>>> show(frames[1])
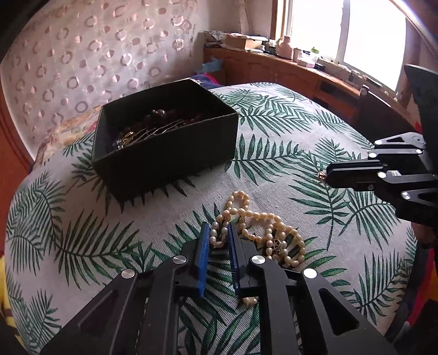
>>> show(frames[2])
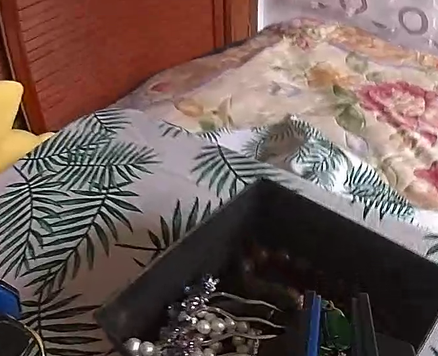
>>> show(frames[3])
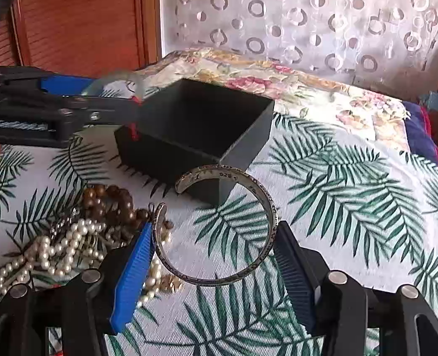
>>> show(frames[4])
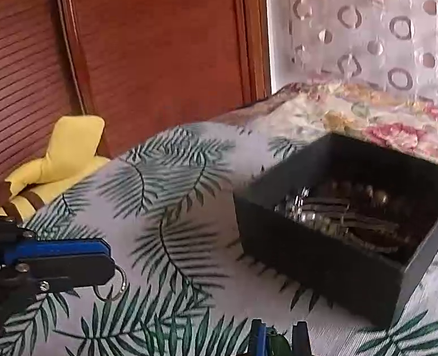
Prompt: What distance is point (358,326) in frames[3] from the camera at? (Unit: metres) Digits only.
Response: 0.055

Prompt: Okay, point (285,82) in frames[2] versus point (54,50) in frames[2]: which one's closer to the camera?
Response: point (54,50) in frames[2]

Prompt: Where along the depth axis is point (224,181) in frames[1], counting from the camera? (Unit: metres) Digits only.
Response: 0.163

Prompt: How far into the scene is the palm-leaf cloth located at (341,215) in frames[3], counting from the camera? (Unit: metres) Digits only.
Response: 0.231

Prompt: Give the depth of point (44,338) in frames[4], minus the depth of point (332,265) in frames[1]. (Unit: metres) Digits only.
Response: 0.120

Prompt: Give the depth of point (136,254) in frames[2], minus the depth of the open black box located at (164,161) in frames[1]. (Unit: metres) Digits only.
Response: 0.150

